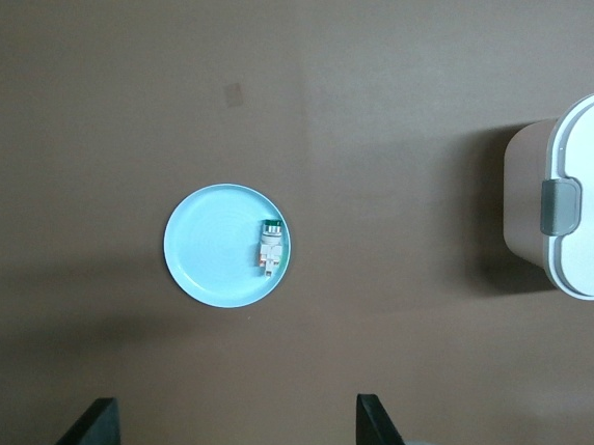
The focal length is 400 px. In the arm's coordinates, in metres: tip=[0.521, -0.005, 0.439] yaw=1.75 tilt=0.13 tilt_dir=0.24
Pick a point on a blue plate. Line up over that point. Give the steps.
Blue plate: pixel (214, 227)
Spot straight below the gripper: (255, 230)
Offset right in the picture: about -0.060 m
Offset up in the picture: about 0.006 m
Picture right, in the arm's axes = (cos(yaw), sin(yaw)) = (cos(1.75), sin(1.75)) = (-0.178, 0.984)
Picture up, in the arm's axes = (-sin(yaw), cos(yaw)) = (-0.984, -0.178)
Move = offset right * picture right + offset up * picture up = -0.060 * (-0.178, 0.984) + 0.006 * (-0.984, -0.178) = (0.005, -0.060) m
Goal = tip + move = (0.521, -0.005) + (0.005, -0.060) = (0.526, -0.065) m
Distance to move = sqrt(0.005^2 + (-0.060)^2) = 0.060 m
Lined up before the move (within 0.02 m)? 0.060 >= 0.02, so no
